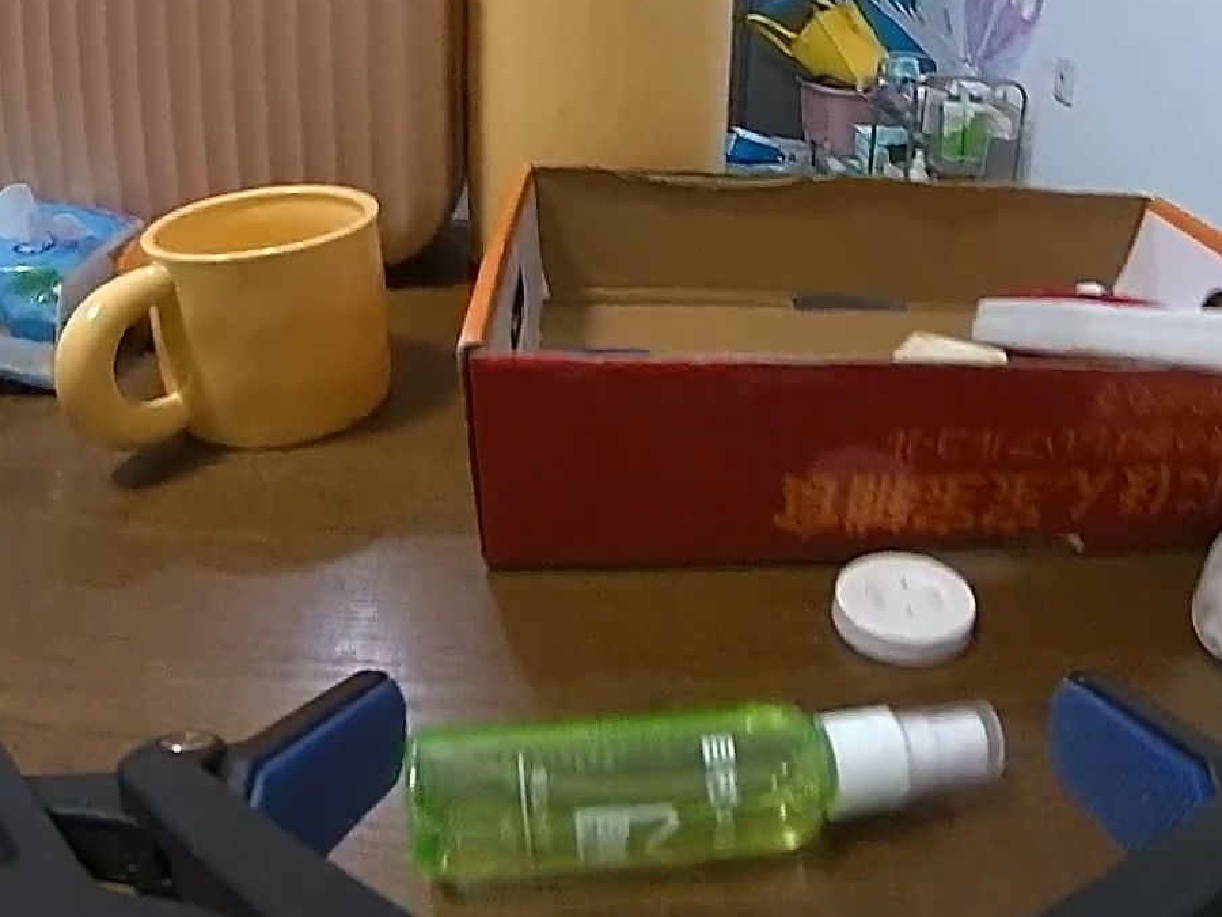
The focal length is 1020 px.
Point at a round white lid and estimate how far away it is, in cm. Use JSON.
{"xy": [904, 606], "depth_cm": 27.6}
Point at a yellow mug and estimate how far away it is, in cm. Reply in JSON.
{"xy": [264, 318], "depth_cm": 32.5}
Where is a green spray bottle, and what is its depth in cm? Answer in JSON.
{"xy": [617, 789], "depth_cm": 18.8}
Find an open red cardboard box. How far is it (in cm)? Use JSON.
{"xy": [875, 461], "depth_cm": 28.8}
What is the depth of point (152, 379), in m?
0.388
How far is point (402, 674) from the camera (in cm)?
25.2
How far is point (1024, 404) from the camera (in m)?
0.284
